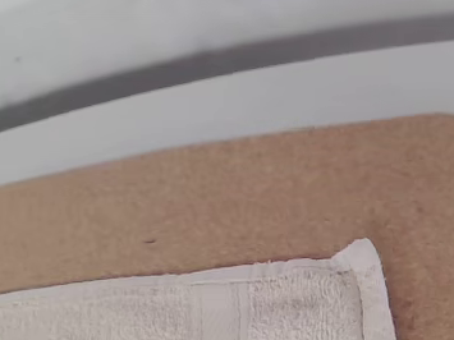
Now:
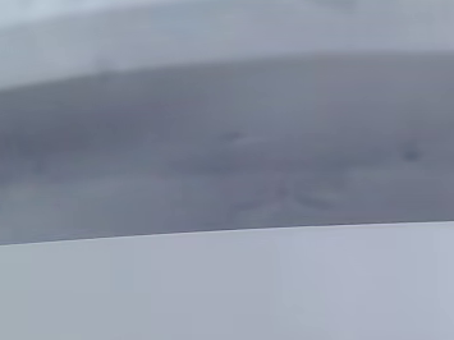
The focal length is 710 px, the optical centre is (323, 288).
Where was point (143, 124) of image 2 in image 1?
hidden
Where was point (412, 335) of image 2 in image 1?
[404, 103]
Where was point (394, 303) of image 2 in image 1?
[391, 87]
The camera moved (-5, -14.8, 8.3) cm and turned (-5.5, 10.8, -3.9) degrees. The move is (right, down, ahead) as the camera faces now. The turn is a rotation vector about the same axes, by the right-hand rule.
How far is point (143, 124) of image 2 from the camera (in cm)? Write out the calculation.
Same point in image 1: hidden, so can't triangulate
Depth by eye: about 51.3 cm
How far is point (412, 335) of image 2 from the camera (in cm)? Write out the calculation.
Same point in image 1: (404, 103)
Lens distortion: too large to triangulate
Depth by eye: about 26.4 cm
